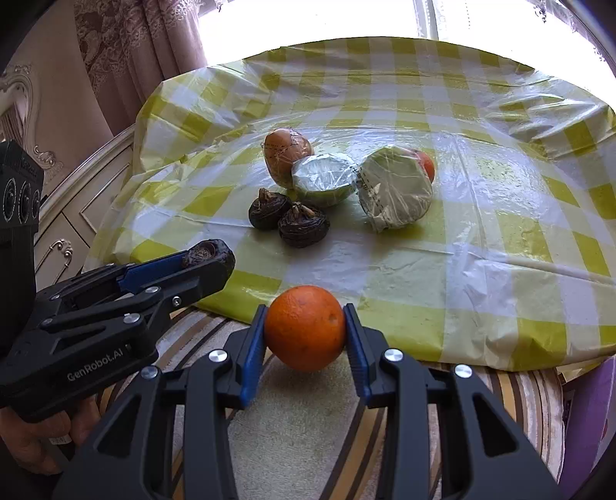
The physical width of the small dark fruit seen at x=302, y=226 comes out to 1.4 in.
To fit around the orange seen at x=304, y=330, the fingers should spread 1.4 in.
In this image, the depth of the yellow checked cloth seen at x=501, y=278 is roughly 5.0 in.
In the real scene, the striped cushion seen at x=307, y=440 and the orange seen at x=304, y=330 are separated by 2.4 in, point to point.
